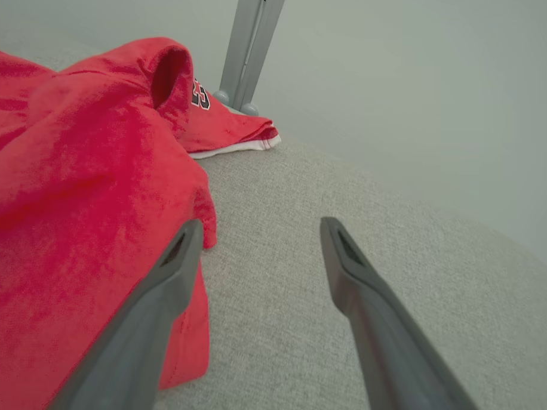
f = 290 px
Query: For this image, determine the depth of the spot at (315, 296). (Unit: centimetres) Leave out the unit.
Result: 19.7
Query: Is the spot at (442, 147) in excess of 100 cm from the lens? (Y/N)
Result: N
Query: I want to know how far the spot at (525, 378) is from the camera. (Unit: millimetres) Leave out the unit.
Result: 224
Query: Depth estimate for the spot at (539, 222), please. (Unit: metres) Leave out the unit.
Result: 0.637
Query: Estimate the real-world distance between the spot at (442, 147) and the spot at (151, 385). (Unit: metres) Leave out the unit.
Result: 0.650
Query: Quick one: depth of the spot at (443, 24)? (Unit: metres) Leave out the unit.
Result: 0.470
